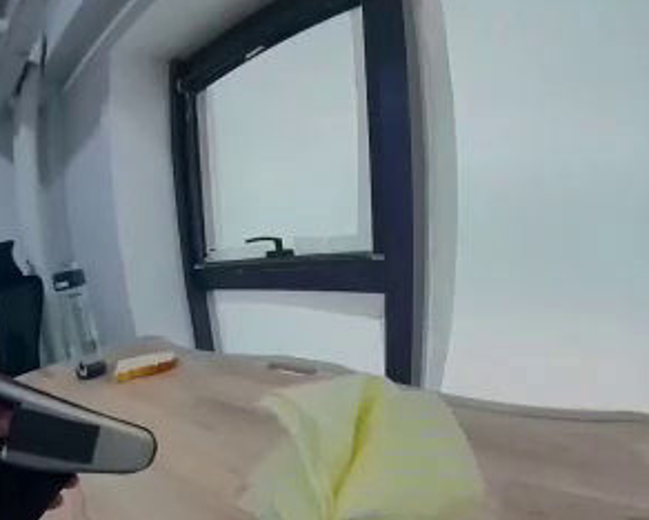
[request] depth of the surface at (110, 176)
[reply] Around 116.8cm.
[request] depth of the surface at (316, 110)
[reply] Around 104.8cm.
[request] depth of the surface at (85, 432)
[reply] Around 12.2cm.
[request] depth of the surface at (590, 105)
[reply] Around 63.7cm.
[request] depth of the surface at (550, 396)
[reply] Around 68.5cm.
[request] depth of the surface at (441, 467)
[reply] Around 8.9cm.
